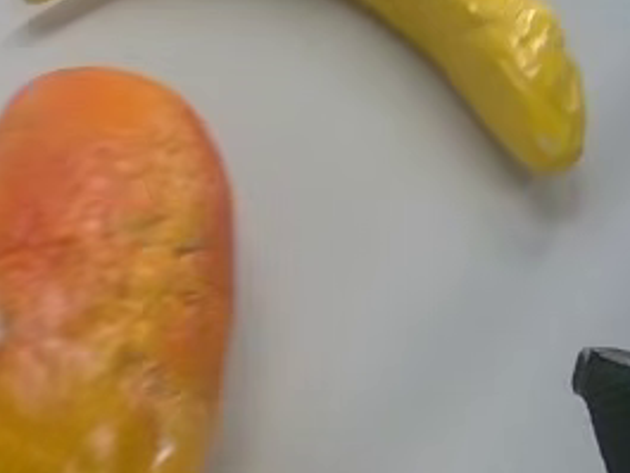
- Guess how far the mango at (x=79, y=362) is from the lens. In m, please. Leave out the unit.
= 0.138
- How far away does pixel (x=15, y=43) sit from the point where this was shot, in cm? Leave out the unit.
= 26.8
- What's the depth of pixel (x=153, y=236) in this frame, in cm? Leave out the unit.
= 15.6
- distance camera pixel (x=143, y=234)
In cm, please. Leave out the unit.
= 15.6
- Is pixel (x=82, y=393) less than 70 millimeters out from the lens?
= No.
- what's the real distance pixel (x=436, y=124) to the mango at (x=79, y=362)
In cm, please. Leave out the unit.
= 13.5
